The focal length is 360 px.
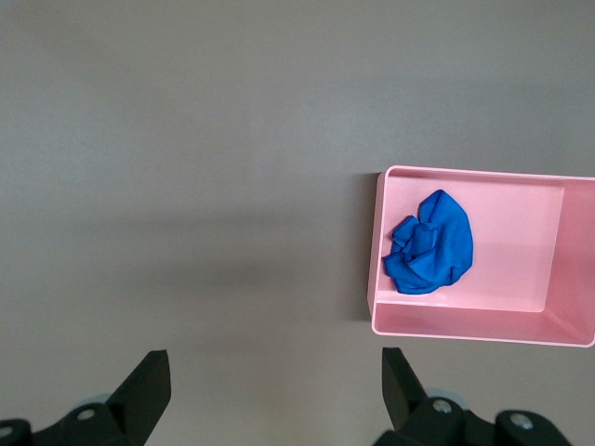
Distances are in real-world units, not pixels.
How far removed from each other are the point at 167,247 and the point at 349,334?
1.140 ft

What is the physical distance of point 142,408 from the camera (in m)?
0.124

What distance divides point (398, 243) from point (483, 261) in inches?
6.03

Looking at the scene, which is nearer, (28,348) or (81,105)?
(81,105)

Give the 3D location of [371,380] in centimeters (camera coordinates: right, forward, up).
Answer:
(12.8, 64.1, -27.9)

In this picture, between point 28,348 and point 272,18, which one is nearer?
point 272,18

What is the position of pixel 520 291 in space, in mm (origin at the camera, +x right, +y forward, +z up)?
(376, 608, -114)

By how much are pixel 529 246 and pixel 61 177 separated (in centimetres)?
79.5

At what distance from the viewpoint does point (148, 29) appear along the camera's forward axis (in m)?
0.563

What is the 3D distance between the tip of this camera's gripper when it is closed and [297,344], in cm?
49.4

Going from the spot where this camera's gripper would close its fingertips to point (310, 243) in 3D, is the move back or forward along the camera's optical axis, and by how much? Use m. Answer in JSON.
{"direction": "forward", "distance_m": 0.442}

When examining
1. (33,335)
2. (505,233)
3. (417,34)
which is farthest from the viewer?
(33,335)

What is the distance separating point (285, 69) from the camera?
1.858 ft

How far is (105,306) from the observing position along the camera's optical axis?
2.082 feet

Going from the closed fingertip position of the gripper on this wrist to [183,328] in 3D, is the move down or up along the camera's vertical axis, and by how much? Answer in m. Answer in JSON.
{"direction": "down", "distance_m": 0.125}

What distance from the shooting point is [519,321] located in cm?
57.7

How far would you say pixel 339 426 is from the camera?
656 millimetres

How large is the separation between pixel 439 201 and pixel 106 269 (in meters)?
0.576

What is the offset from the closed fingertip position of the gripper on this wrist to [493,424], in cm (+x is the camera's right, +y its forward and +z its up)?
(6.7, -6.1, 0.2)

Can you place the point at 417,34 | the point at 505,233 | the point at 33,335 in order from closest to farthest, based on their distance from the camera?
the point at 417,34 → the point at 505,233 → the point at 33,335

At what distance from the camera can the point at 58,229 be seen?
61.6cm

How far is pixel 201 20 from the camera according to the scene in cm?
55.9

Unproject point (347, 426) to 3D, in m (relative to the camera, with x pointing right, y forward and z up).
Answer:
(0.087, 0.655, -0.370)

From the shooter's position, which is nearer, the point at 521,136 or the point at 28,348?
the point at 521,136

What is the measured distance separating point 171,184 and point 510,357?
2.159 ft

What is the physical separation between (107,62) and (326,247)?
46.5 centimetres

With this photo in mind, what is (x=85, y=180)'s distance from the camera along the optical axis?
0.602m
